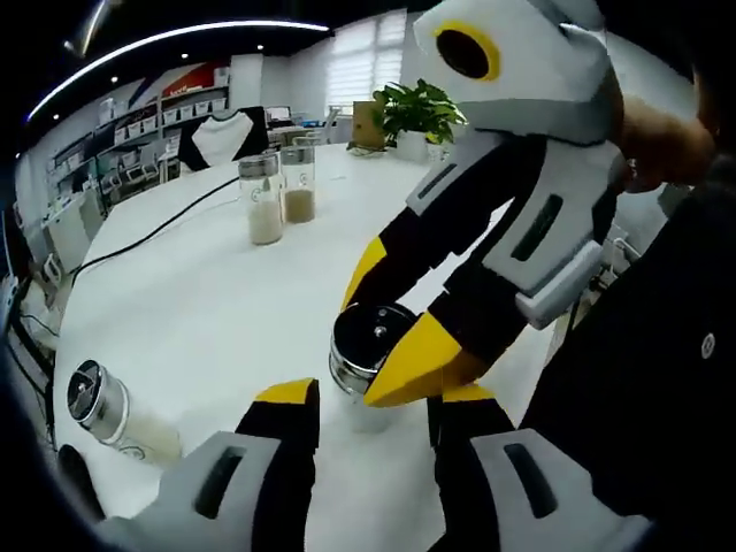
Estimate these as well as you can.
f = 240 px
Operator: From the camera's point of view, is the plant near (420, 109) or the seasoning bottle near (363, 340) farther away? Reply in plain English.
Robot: Probably the plant.
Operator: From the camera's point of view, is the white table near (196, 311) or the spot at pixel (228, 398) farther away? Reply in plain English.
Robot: Probably the white table near (196, 311).
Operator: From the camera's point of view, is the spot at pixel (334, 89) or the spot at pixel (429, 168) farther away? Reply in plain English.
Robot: Probably the spot at pixel (334, 89).
